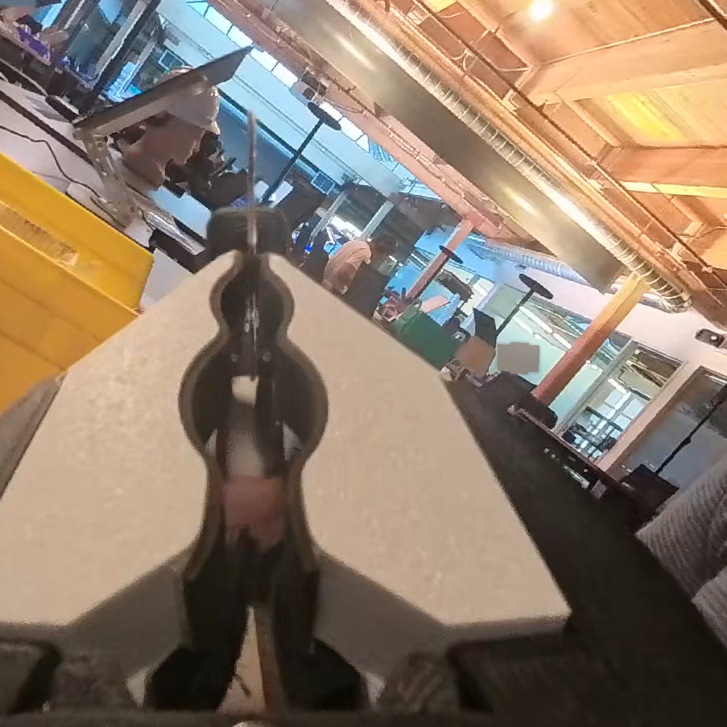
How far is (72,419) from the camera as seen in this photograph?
0.08m

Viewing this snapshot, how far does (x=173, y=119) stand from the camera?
199.6 cm

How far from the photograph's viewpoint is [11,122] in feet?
4.17

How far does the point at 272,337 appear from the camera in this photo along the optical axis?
12.9 cm
